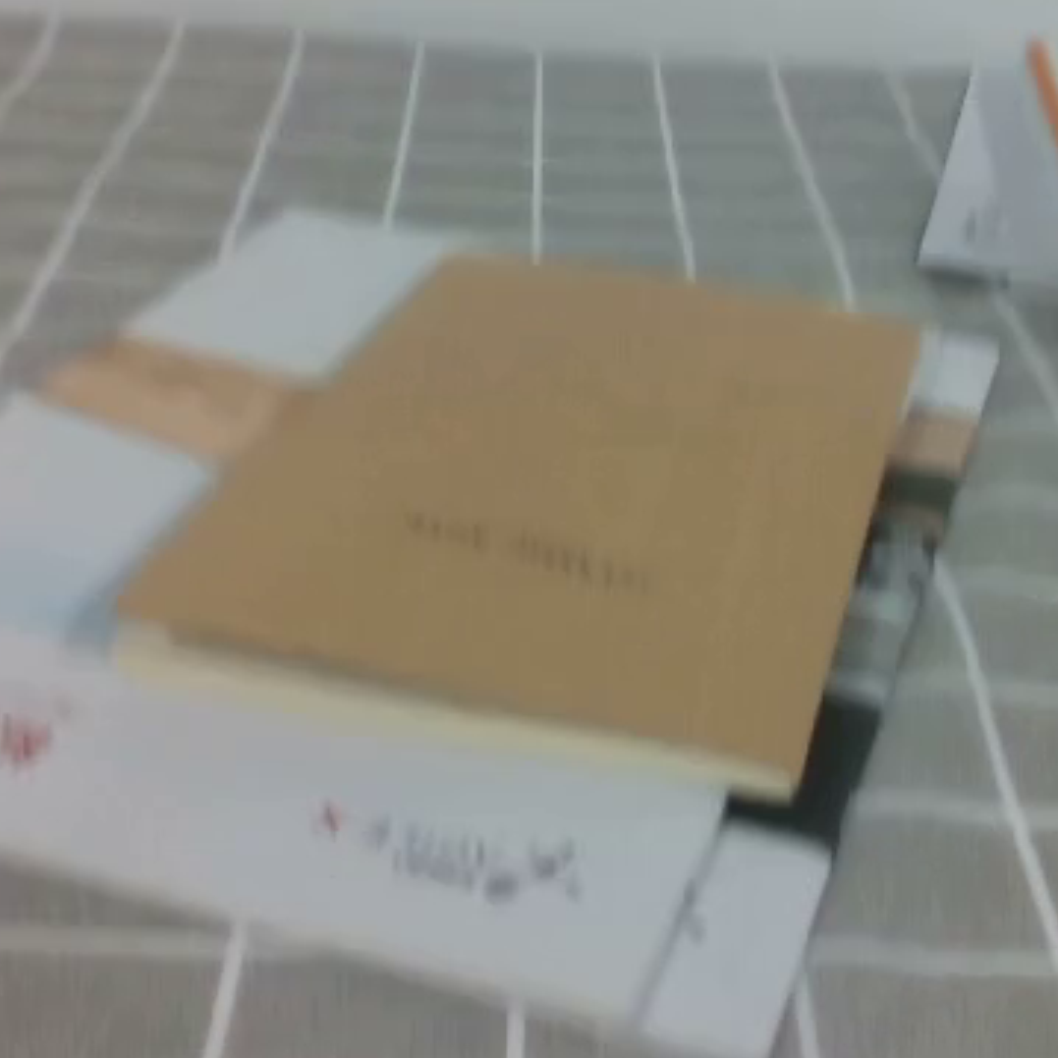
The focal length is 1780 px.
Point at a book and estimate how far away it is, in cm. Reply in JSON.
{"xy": [564, 523], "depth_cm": 40.2}
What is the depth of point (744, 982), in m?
0.306
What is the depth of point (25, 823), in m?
0.330
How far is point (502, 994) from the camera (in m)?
0.302
